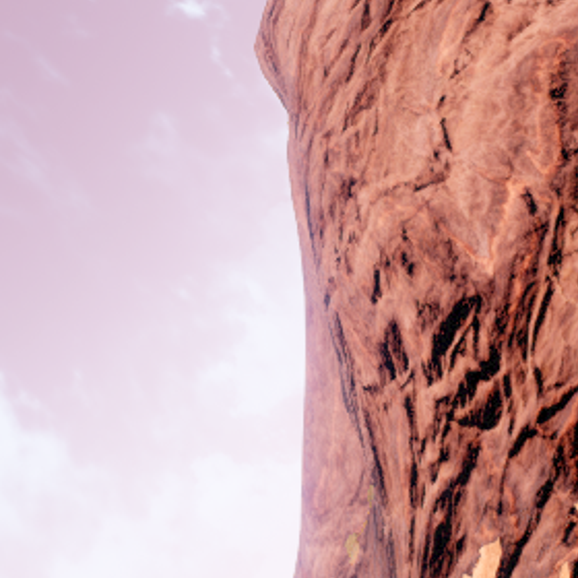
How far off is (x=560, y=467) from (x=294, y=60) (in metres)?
6.51

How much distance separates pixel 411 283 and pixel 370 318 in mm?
796

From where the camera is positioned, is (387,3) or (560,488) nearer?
(560,488)

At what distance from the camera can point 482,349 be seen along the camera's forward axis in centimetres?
424

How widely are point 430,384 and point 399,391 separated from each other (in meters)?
0.55

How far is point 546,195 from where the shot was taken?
3832 millimetres

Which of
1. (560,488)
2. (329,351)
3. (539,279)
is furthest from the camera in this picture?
(329,351)

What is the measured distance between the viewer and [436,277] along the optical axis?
187 inches

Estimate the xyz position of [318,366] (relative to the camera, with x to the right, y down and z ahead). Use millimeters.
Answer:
(777, 2103, 20680)

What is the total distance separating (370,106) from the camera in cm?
569

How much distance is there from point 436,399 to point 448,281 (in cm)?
79

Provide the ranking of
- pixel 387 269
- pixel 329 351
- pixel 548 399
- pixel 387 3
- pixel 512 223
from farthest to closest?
pixel 329 351 > pixel 387 3 > pixel 387 269 > pixel 512 223 > pixel 548 399

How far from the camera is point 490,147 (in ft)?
14.0

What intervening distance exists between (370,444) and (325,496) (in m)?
14.8

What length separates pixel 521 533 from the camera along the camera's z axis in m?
3.24

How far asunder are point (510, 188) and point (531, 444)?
1.46 m

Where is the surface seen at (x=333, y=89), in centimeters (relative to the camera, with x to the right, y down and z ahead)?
(45, -206, 668)

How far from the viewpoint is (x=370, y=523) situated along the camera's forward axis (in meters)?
15.5

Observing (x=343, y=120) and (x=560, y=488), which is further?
(x=343, y=120)

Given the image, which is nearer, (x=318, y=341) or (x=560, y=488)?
(x=560, y=488)

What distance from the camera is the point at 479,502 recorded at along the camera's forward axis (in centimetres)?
386

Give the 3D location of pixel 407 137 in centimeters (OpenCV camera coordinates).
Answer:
(87, -116, 503)

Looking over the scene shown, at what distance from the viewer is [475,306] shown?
4318 mm
